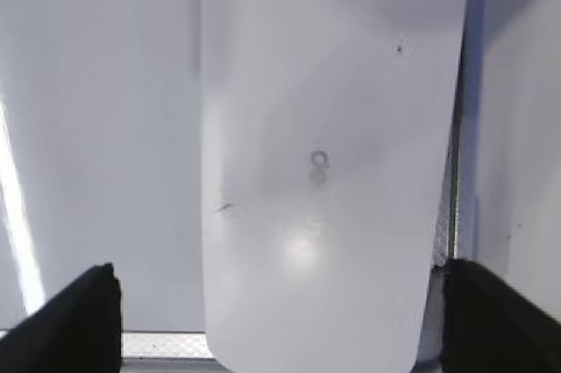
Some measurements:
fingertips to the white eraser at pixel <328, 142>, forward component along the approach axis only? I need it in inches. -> Approx. 1.2 in.
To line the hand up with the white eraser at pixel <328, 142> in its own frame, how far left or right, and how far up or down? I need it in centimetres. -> 1.3 cm right / 2.4 cm up.
